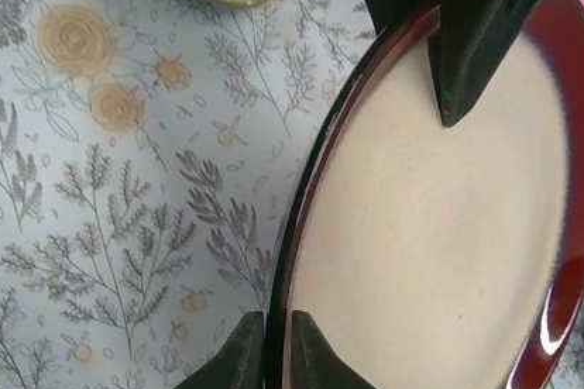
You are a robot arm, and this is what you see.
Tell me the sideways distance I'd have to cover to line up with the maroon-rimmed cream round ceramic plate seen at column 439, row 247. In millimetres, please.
58 mm to the right
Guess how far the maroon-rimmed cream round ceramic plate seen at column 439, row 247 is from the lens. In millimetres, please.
Approximately 202 mm
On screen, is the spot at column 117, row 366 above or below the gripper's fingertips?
Below
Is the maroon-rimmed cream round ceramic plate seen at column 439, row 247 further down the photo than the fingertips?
No
